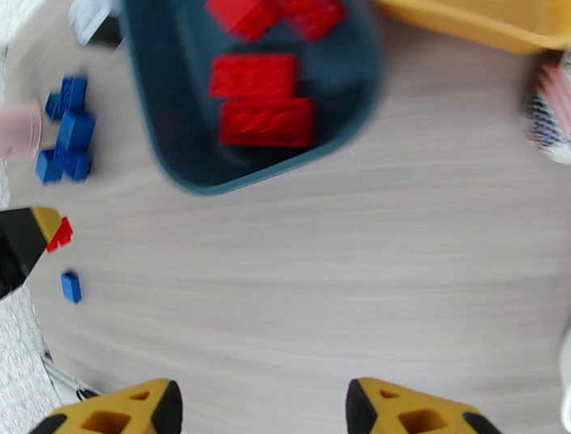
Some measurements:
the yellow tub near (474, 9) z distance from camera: 7 inches
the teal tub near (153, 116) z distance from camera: 9 inches
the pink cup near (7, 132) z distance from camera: 13 inches
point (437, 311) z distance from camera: 9 inches
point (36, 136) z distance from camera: 16 inches
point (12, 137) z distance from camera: 14 inches
